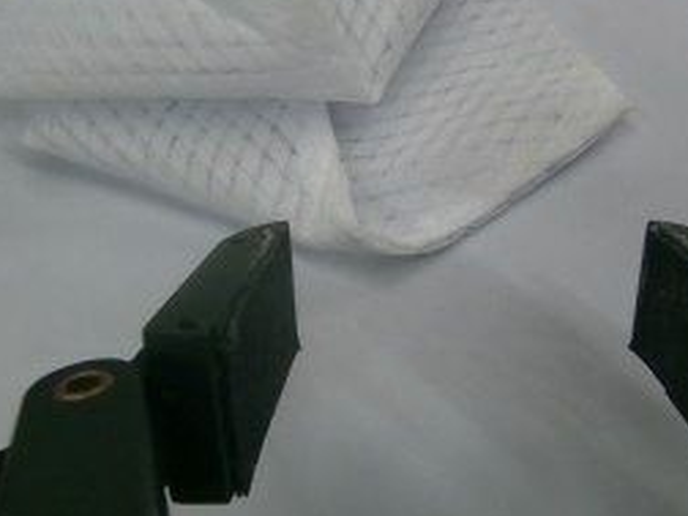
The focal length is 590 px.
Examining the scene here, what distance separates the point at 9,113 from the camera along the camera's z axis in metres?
0.16

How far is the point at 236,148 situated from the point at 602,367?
97 mm

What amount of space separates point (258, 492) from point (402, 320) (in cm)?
4.6

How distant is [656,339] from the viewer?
0.288ft

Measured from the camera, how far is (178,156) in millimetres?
149

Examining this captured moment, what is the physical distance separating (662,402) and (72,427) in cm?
10.3

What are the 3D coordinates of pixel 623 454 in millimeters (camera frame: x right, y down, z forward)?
(55, 39, 109)

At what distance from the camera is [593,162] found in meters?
0.14

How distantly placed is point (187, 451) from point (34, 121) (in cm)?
12.0

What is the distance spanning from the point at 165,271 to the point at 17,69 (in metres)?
0.06

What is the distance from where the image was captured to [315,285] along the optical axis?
0.14 metres

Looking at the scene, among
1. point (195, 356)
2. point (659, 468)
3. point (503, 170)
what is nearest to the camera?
point (195, 356)

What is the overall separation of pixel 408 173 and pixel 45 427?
98 millimetres

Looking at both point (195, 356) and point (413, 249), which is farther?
point (413, 249)

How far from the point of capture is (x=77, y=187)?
17.2 cm

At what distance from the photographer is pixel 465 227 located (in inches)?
5.35

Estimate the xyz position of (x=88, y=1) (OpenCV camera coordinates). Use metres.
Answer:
(-0.057, -0.059, 0.143)

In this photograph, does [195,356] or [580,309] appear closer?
[195,356]

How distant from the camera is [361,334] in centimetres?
13.4

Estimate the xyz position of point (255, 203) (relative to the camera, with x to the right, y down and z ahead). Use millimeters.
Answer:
(-20, -13, 143)

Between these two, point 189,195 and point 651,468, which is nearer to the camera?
point 651,468

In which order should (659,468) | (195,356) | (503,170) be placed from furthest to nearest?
(503,170), (659,468), (195,356)

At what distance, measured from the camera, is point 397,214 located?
0.14m
